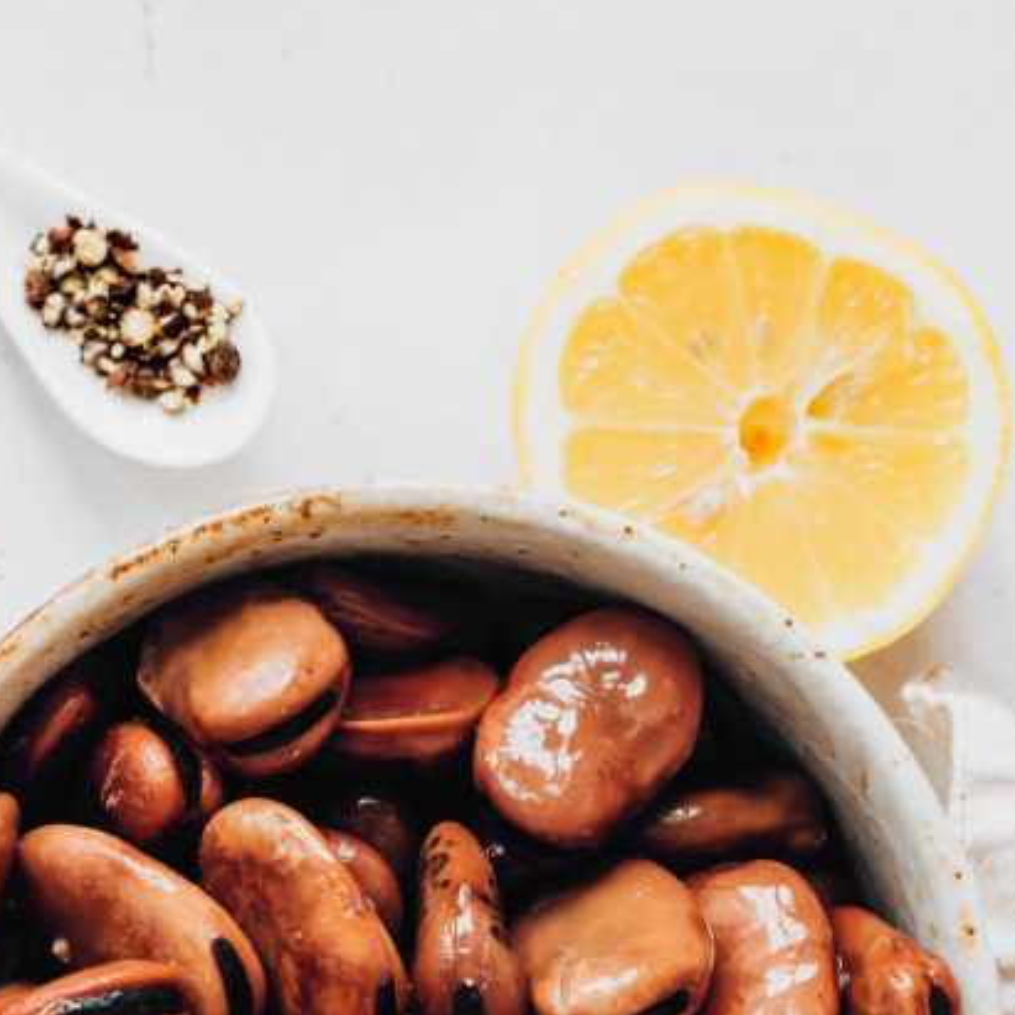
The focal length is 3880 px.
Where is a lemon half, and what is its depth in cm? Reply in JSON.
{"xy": [774, 401], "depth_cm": 51.1}
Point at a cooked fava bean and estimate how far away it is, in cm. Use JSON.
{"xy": [761, 1001], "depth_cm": 44.3}
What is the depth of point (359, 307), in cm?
54.1
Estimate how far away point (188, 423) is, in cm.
53.0
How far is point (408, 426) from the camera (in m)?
0.540
